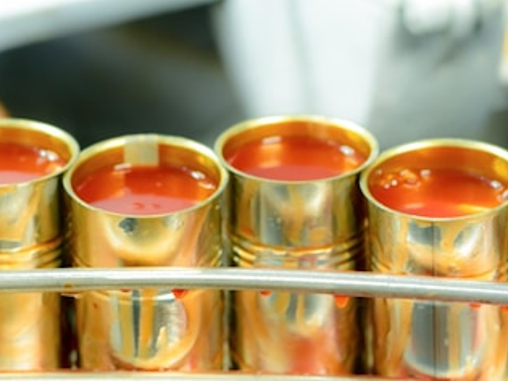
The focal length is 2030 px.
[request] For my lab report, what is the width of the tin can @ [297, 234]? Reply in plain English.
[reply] Looks like 0.045 m.
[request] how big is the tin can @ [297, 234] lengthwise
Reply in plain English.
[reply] It comes to about 0.087 m.
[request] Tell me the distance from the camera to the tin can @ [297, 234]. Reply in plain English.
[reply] The camera is 0.677 m from the tin can @ [297, 234].
